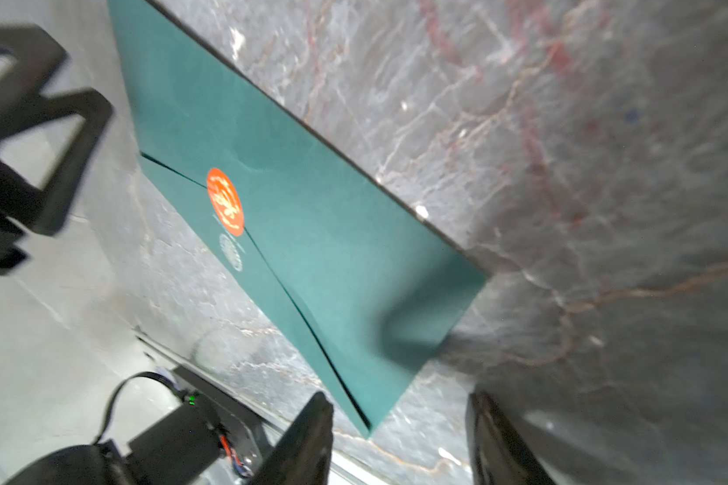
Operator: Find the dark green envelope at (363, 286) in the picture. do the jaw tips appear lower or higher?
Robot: lower
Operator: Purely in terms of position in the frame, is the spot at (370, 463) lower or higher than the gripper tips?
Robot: lower
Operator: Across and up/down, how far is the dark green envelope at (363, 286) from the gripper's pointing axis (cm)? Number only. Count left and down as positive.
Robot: (1.6, -2.5)
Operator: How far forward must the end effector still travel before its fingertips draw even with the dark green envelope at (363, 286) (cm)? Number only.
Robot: 2.6
